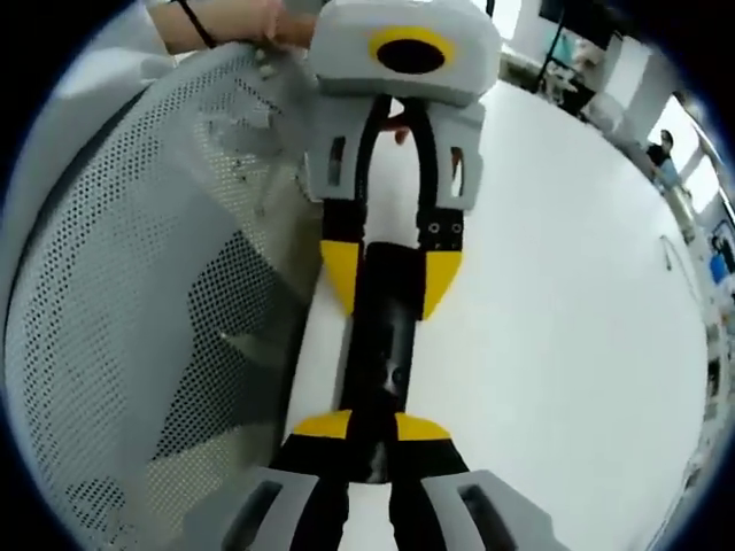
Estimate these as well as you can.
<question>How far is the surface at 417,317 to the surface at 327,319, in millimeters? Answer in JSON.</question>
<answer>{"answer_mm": 57}</answer>
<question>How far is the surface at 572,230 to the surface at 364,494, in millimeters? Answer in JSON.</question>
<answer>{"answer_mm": 311}</answer>
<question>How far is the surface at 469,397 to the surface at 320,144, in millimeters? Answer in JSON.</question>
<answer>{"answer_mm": 171}</answer>
